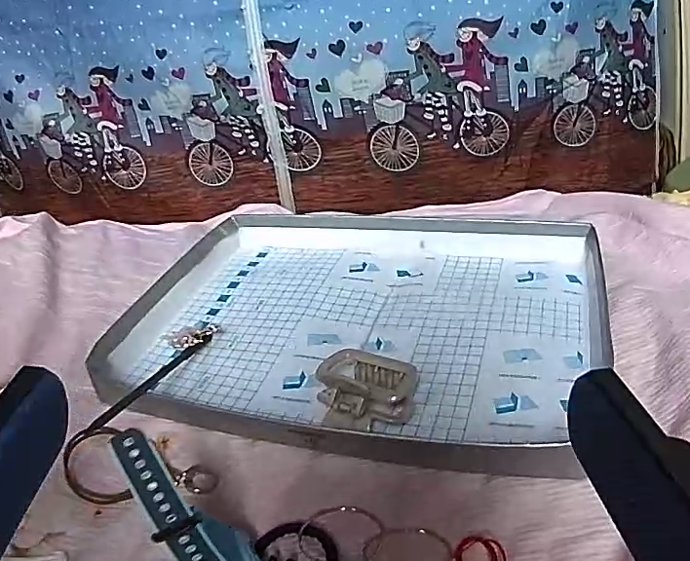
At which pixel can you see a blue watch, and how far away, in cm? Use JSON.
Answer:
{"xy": [187, 528], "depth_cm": 25.1}

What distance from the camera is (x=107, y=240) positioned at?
649 millimetres

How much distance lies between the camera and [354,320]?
0.466 meters

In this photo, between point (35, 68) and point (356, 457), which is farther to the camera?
point (35, 68)

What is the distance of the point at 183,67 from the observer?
1054 millimetres

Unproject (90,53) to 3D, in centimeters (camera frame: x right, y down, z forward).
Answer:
(-51.2, -44.5, 105.9)

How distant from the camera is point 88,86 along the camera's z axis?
1.094 m

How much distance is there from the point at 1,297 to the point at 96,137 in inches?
28.60

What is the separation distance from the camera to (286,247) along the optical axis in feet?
1.900

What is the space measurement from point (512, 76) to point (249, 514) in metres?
0.918

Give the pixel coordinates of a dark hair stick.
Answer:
(148, 384)

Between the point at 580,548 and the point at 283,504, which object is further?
the point at 283,504

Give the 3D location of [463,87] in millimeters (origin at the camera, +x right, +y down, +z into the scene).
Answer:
(216, -343, 1023)

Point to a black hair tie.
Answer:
(294, 559)

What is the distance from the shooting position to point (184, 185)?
1187mm

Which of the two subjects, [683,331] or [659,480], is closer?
[659,480]

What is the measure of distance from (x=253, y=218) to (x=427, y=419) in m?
0.298

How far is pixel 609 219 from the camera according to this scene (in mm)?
523

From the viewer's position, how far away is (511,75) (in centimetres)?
100.8

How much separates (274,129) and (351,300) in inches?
27.44
